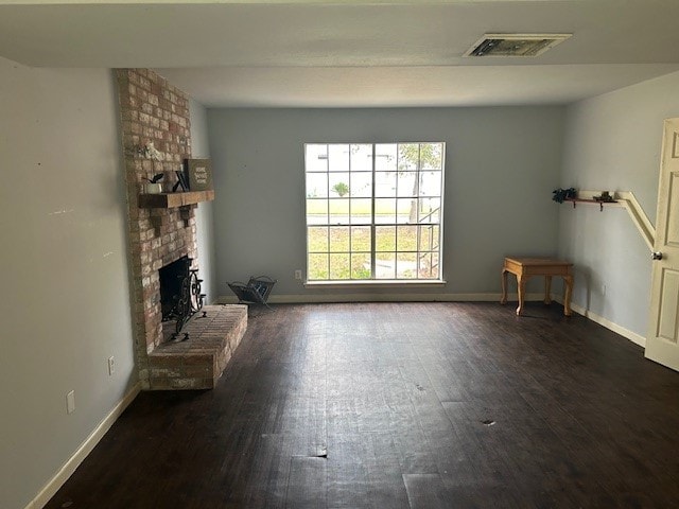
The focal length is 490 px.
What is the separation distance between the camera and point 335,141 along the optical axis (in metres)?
6.20

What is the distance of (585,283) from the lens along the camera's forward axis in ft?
18.7

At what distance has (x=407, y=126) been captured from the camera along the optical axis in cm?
618

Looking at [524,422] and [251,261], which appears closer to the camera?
[524,422]

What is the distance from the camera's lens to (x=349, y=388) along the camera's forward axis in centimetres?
374

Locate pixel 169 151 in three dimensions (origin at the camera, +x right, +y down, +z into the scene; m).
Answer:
(-1.50, -0.91, 4.29)

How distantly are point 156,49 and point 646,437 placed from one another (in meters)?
3.54

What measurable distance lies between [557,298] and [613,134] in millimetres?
2248

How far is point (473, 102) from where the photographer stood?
5.74 metres

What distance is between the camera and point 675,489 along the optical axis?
2496mm

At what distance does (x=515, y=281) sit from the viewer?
6477 millimetres

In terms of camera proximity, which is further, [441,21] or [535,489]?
[535,489]

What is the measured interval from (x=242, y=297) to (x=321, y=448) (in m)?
3.49

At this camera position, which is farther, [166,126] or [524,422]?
[166,126]

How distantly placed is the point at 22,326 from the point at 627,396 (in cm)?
389

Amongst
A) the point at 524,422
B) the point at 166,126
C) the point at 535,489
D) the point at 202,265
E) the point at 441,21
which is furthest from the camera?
the point at 202,265

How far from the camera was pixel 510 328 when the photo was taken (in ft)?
17.3

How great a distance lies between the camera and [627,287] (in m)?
4.87

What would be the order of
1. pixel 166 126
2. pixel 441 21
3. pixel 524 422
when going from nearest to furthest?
pixel 441 21
pixel 524 422
pixel 166 126

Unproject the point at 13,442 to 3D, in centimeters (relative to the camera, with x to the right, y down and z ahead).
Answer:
(-148, 85, 221)

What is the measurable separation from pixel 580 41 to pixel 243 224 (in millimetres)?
4722

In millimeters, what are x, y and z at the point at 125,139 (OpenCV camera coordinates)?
(-1510, -813, 3439)

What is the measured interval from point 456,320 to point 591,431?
252cm
